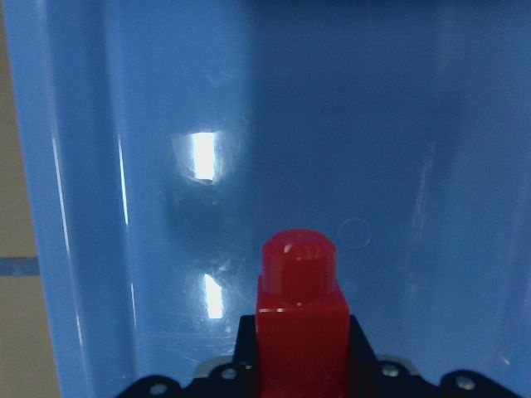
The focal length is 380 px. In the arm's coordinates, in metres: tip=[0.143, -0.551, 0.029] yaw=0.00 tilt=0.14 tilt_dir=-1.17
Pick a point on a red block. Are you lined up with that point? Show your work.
Red block: at (299, 318)
Where the gripper would land: (297, 338)
Offset right in the image ≈ -0.003 m
Offset up in the image ≈ 0.028 m
Image right, in the arm's axes = (cos(yaw), sin(yaw)) = (cos(0.00), sin(0.00)) = (1.000, 0.000)
Image up, in the arm's axes = (-sin(yaw), cos(yaw)) = (0.000, 1.000)
Move = offset right · image right + offset up · image up = -0.003 · (1.000, 0.000) + 0.028 · (0.000, 1.000) = (-0.003, 0.028) m
New position = tip + move = (0.143, -0.551) + (-0.003, 0.028) = (0.140, -0.523) m
Distance to move = √((-0.003)² + 0.028²) = 0.028 m
Lined up (within 0.02 m)? 0.028 ≥ 0.02, so no
